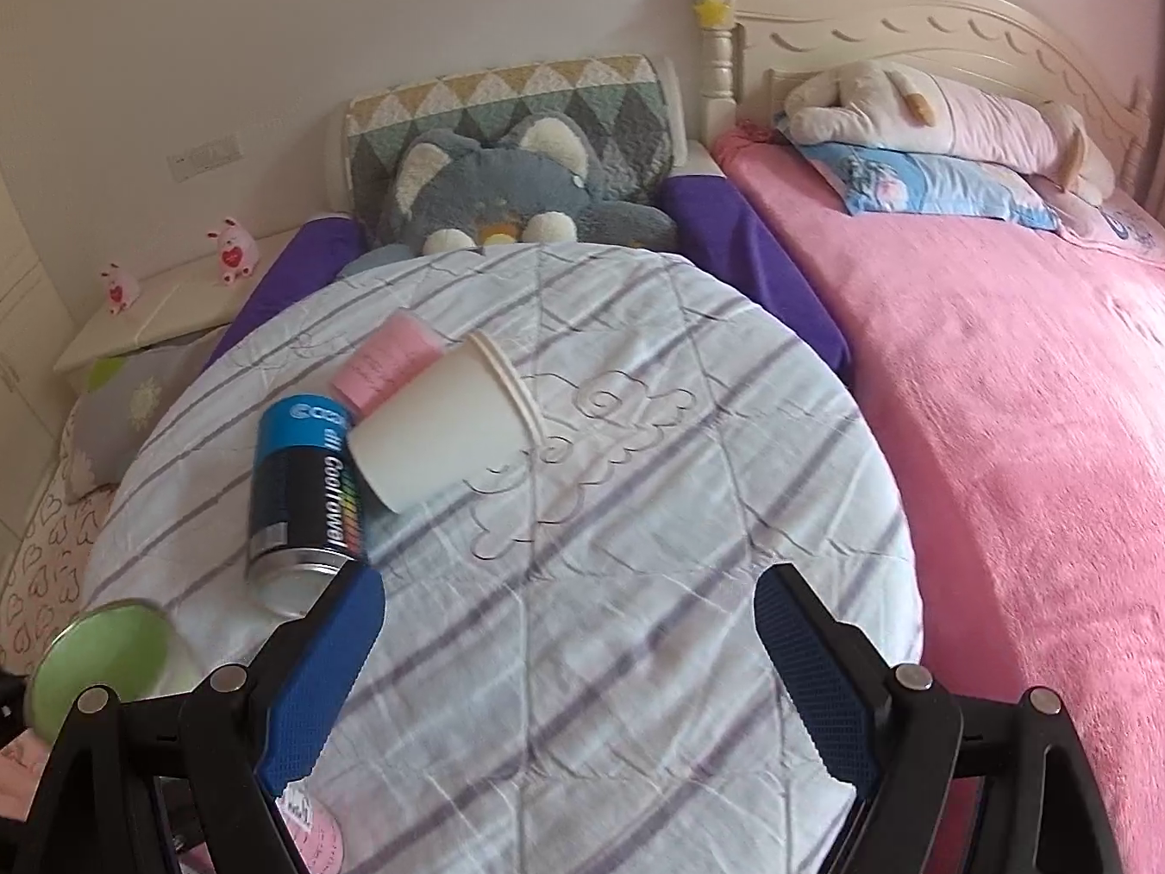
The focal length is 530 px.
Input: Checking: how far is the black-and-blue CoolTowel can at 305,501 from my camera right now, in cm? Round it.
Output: 23 cm
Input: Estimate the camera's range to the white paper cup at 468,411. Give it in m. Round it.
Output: 0.27 m
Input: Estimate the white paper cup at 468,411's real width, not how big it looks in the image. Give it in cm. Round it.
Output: 6 cm
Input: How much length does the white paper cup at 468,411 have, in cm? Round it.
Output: 9 cm
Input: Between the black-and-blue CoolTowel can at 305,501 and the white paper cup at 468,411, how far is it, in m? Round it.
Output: 0.09 m
